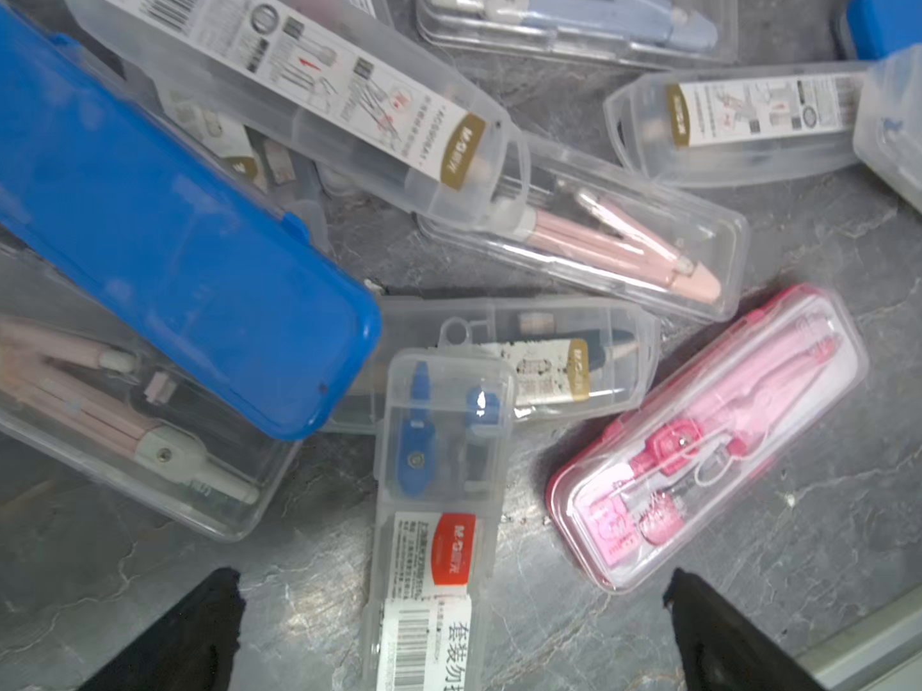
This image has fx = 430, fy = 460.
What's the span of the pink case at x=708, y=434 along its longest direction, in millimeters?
My estimate is 158 millimeters.
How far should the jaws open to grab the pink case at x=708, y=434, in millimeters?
Close to 53 millimeters.
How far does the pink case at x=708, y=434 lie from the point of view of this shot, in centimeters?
It's 17.4 centimeters away.
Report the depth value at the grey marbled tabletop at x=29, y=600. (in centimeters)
Approximately 14.0 centimeters.
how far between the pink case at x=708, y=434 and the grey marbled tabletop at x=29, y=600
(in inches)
About 9.7 inches, straight-line.
